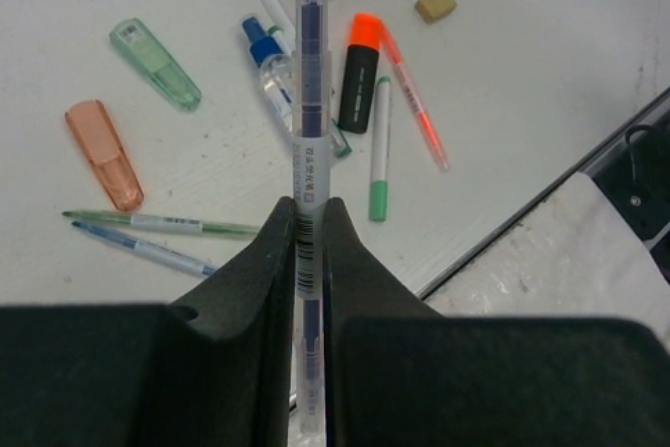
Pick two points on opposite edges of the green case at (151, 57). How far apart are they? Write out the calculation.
Real size ≈ 8.5 cm
Edge pixels: (118, 24), (198, 104)
Size in pixels = sqrt((198 - 118)^2 + (104 - 24)^2) = 113 px
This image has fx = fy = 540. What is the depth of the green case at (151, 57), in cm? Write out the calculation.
Depth = focal length * real size / size in pixels = 540 * 8.5 / 113 = 40.6 cm
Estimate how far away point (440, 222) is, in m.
0.431
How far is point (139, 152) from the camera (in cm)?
38.9
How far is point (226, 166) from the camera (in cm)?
40.2
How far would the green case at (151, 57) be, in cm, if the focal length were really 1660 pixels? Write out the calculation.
Depth = focal length * real size / size in pixels = 1660 * 8.5 / 113 = 124.9 cm
